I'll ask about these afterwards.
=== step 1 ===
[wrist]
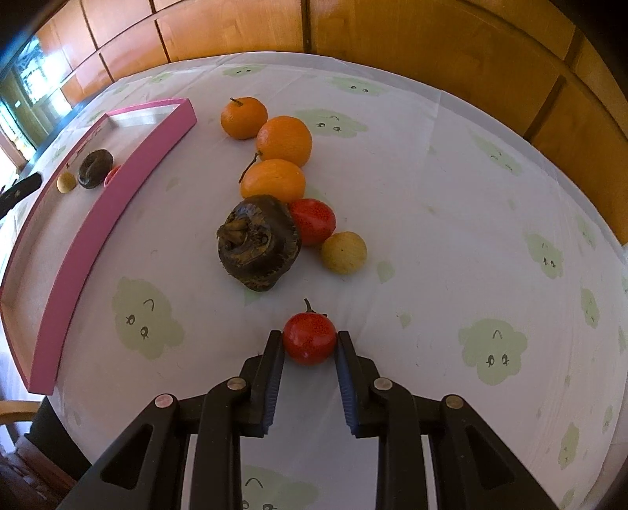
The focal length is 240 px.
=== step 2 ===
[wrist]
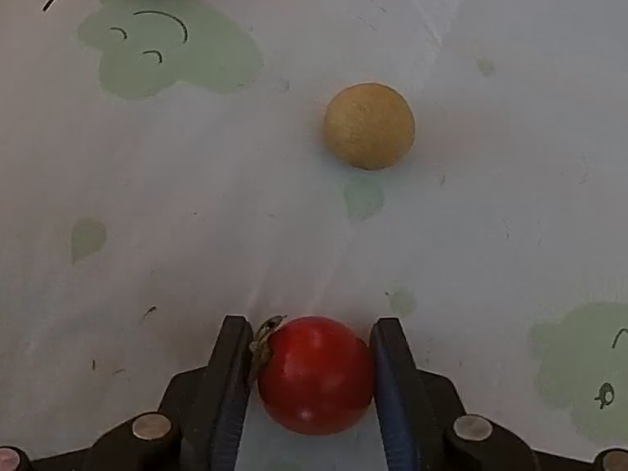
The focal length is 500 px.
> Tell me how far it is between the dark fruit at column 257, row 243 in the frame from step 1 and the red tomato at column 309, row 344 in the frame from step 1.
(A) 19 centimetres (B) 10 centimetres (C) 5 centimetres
C
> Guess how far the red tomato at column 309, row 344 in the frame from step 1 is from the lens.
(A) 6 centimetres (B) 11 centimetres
B
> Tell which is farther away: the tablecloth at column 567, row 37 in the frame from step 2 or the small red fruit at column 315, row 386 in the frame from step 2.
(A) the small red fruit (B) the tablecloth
B
